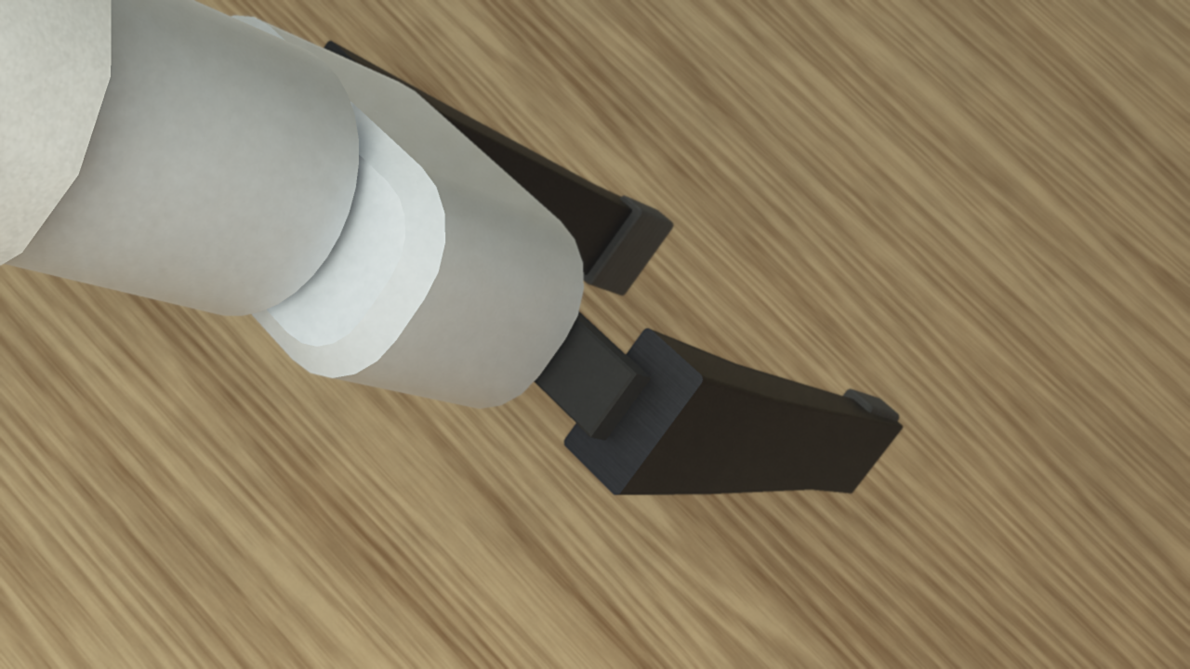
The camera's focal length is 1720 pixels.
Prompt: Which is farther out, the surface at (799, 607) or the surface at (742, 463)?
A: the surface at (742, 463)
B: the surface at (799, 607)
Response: B: the surface at (799, 607)

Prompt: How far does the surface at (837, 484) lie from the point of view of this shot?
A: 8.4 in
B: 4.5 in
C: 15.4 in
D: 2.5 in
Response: C: 15.4 in

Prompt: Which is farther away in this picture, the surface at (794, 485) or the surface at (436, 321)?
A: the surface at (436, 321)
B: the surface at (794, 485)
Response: B: the surface at (794, 485)

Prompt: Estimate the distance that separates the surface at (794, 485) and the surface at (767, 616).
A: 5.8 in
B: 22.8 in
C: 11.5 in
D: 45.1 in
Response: A: 5.8 in

